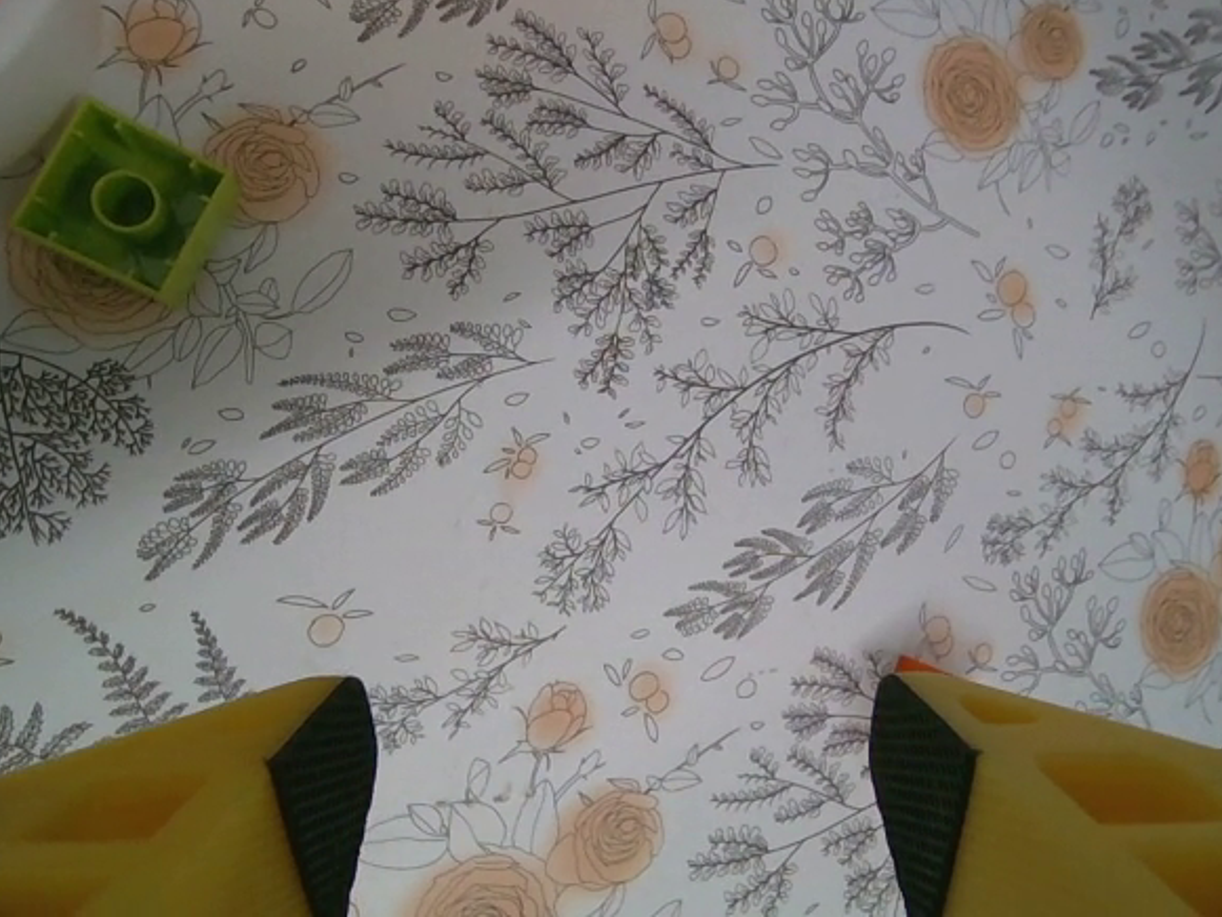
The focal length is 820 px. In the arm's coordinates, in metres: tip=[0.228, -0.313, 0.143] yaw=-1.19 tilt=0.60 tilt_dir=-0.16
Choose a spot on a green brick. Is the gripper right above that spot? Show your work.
Green brick: at (123, 196)
Going straight down, the gripper lands at: (456, 572)
Gap right in the image: about -0.075 m
Gap up in the image: about 0.087 m
Image right, in the arm's axes = (cos(yaw), sin(yaw)) = (cos(-1.19), sin(-1.19)) = (0.372, -0.928)
Image up, in the arm's axes = (-sin(yaw), cos(yaw)) = (0.928, 0.372)
Move = gap right * image right + gap up * image up = -0.075 * (0.372, -0.928) + 0.087 * (0.928, 0.372) = (0.053, 0.102) m
New position = tip + move = (0.228, -0.313) + (0.053, 0.102) = (0.281, -0.211) m
Length of the move = sqrt(0.053^2 + 0.102^2) = 0.115 m
Lined up (within 0.02 m)? 0.115 >= 0.02, so no
